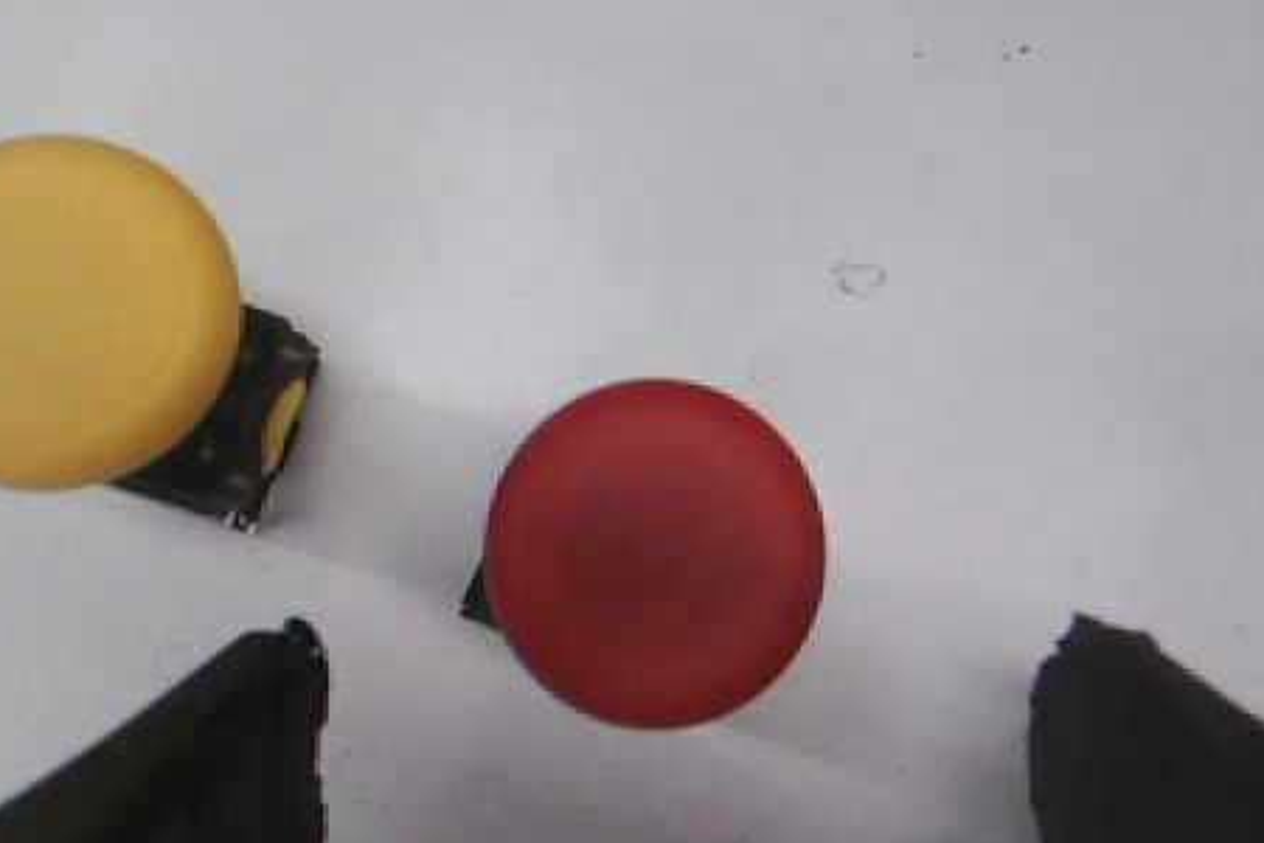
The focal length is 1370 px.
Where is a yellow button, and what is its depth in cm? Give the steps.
Position in the image: (49, 296)
Endpoints: (50, 139), (50, 487)
Span in the image = 487 - 139 = 348 px
Real span ≈ 3.8 cm
Depth = focal length × real span / span in the image = 1370 × 3.8 / 348 = 15.0 cm
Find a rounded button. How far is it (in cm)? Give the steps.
Position in the image: (653, 557)
Endpoints: (654, 380), (654, 726)
Span in the image = 726 - 380 = 346 px
Real span ≈ 3.8 cm
Depth = focal length × real span / span in the image = 1370 × 3.8 / 346 = 15.0 cm
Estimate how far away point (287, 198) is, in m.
0.228
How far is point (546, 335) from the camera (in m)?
0.230
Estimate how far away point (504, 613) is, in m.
0.151
